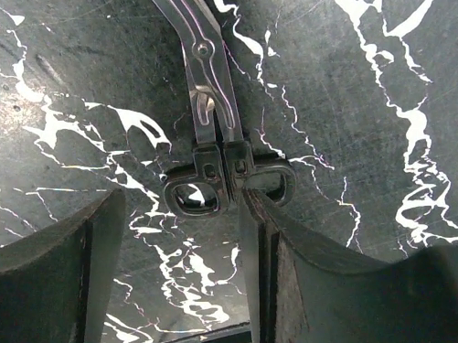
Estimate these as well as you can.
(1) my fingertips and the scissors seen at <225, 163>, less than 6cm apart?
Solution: Yes.
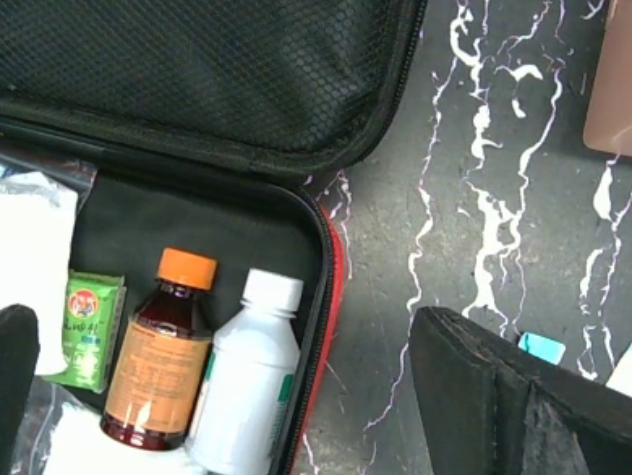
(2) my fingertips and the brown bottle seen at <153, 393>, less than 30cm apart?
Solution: Yes.
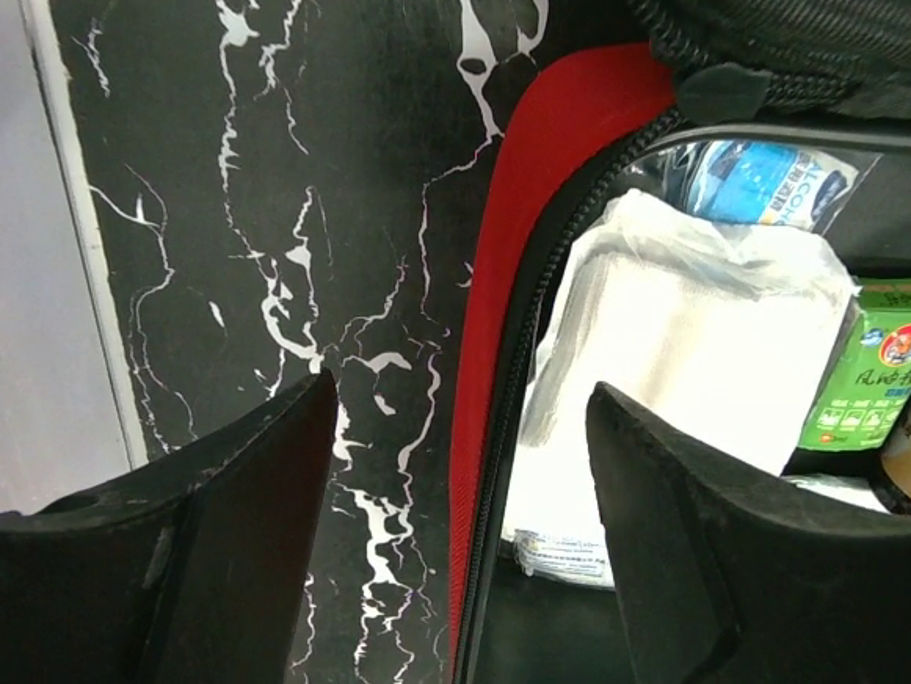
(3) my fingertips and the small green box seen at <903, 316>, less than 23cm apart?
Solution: Yes.
